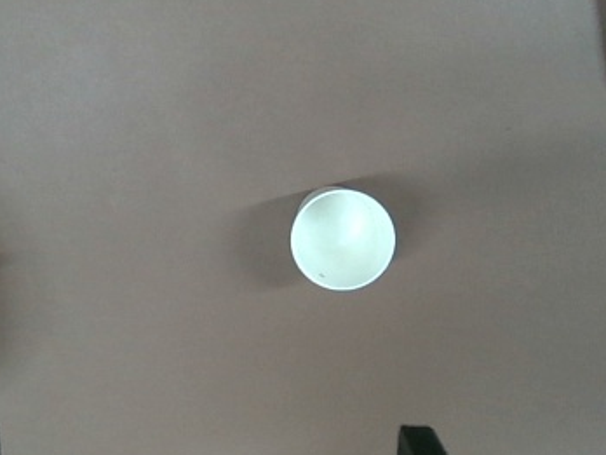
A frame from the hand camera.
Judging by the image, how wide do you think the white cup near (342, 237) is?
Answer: I'd say 80 mm.
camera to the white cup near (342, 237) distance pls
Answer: It's roughly 558 mm from the lens.
